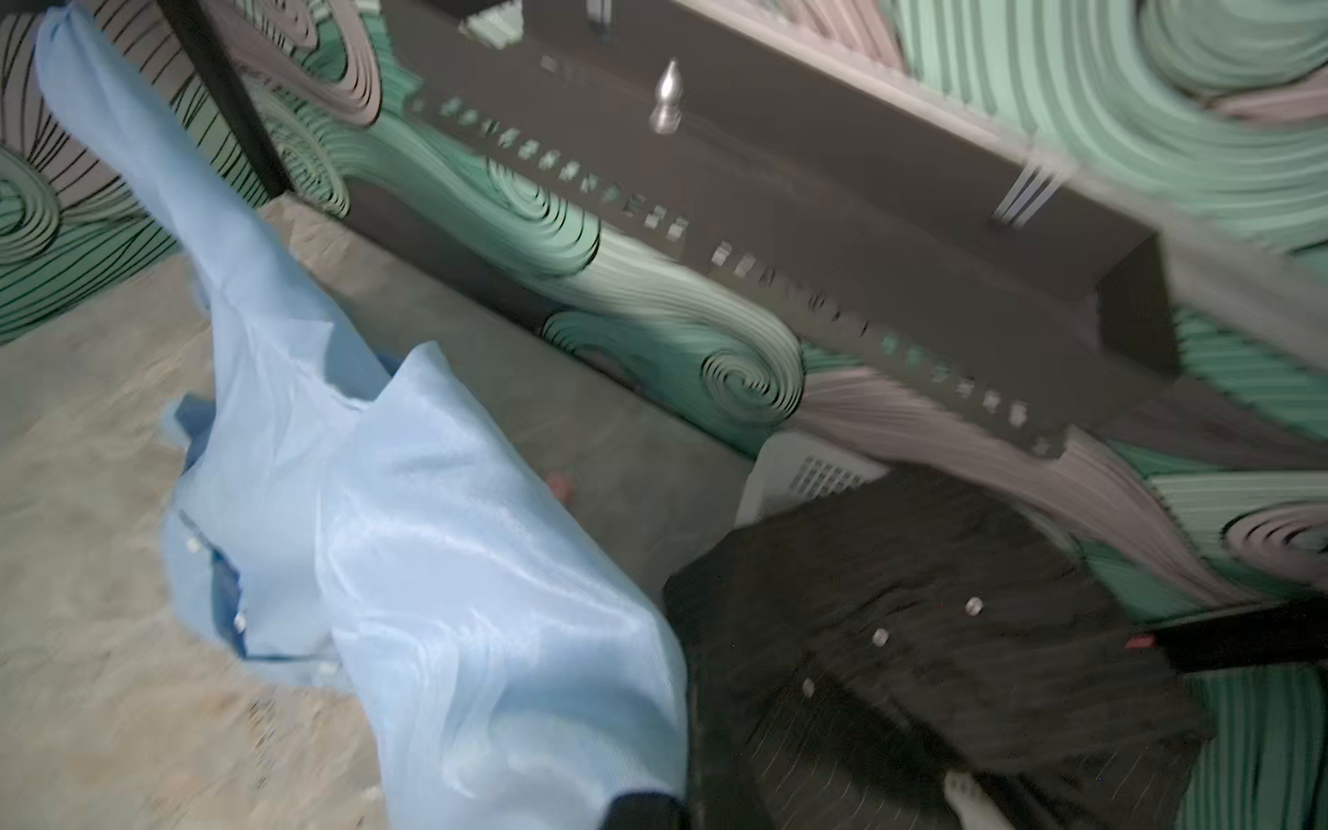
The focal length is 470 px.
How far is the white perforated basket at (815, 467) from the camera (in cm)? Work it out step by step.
Physical span ~ 7.7 cm
Edges: (788, 430), (812, 498)
Span in the image = sqrt((812 - 788)**2 + (498 - 430)**2) = 72 px
Distance from the camera = focal length * physical span / span in the image = 470 * 7.7 / 72 = 50.3 cm
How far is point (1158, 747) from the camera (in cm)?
37.2
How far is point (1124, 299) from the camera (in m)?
0.24
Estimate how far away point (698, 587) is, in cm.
38.5
